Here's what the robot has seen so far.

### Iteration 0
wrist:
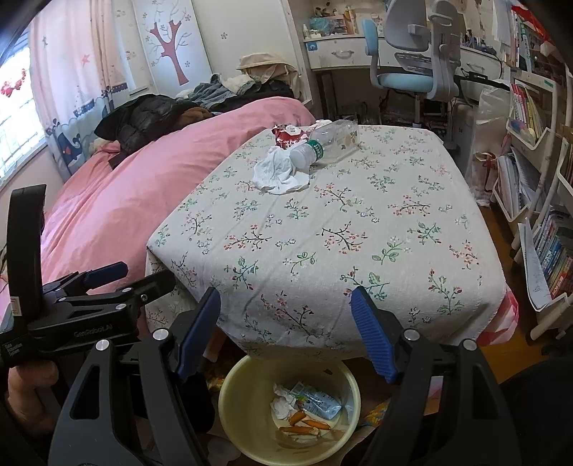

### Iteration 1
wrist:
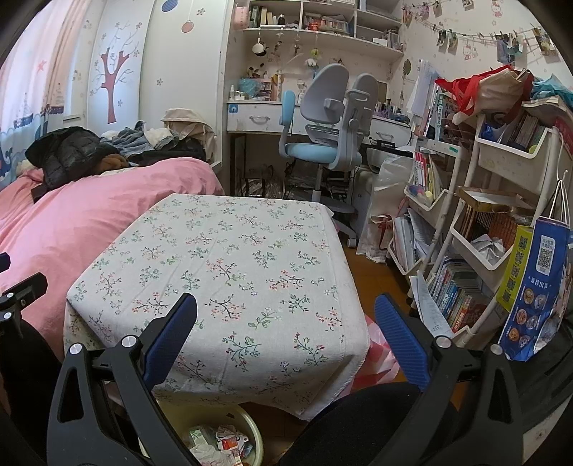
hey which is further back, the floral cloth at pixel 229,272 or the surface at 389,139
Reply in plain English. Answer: Of the floral cloth at pixel 229,272 and the surface at 389,139, the one farther from the camera is the surface at 389,139.
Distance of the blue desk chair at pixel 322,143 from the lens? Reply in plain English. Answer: The blue desk chair at pixel 322,143 has a depth from the camera of 0.993 m.
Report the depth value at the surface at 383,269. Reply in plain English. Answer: Relative to the camera, the surface at 383,269 sits at a depth of 1.129 m.
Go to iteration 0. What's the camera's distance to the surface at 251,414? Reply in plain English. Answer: From the lens, the surface at 251,414 is about 0.345 m away.
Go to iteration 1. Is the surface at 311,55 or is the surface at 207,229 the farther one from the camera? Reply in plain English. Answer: Measured from the camera, the farther of the surface at 311,55 and the surface at 207,229 is the surface at 311,55.
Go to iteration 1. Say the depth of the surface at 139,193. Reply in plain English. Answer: From the lens, the surface at 139,193 is about 0.559 m away.
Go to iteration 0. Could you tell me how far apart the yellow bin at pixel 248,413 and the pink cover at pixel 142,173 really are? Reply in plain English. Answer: A straight line from the yellow bin at pixel 248,413 to the pink cover at pixel 142,173 would be 0.617 m long.
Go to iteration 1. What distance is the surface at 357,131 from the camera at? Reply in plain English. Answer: Seen from the camera, the surface at 357,131 lies at a depth of 0.920 m.
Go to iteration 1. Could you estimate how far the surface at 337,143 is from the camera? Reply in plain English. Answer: The surface at 337,143 appears at a camera distance of 0.991 m.
